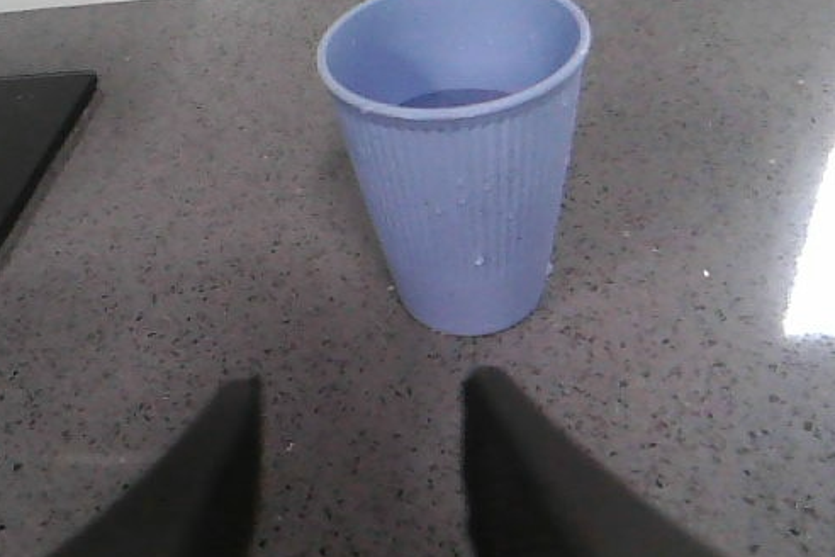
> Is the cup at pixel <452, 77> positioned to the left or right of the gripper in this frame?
right
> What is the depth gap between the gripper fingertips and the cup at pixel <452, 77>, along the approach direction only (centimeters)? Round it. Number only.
20
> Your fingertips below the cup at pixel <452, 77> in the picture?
yes
